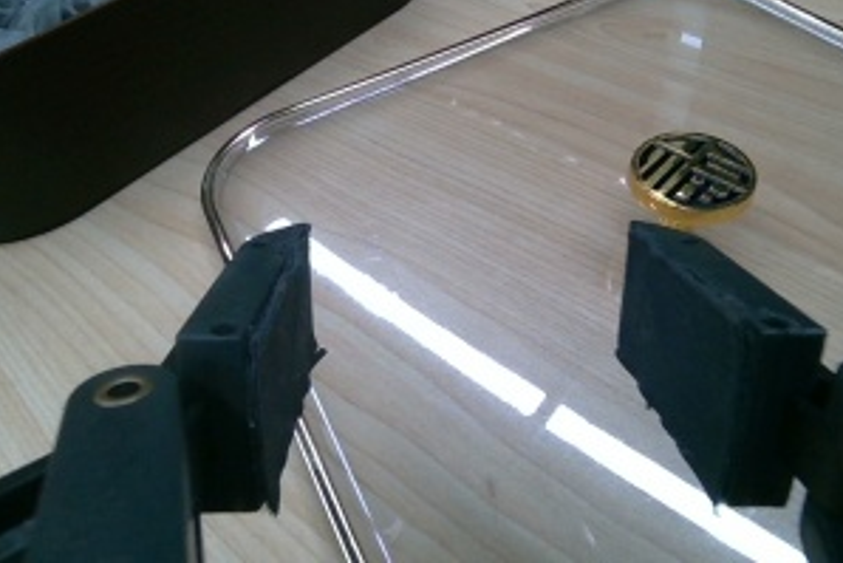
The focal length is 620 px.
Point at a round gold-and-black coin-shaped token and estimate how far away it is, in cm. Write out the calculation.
Location: (691, 173)
Edges: (629, 181), (756, 181)
Apparent size = 756 − 629 = 127 px
Real size ≈ 3.2 cm
Distance = focal length × real size / apparent size = 620 × 3.2 / 127 = 15.6 cm
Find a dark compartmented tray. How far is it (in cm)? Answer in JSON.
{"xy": [1, 145], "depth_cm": 19.4}
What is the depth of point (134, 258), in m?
0.207
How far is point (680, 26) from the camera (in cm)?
26.5
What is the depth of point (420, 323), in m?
0.178
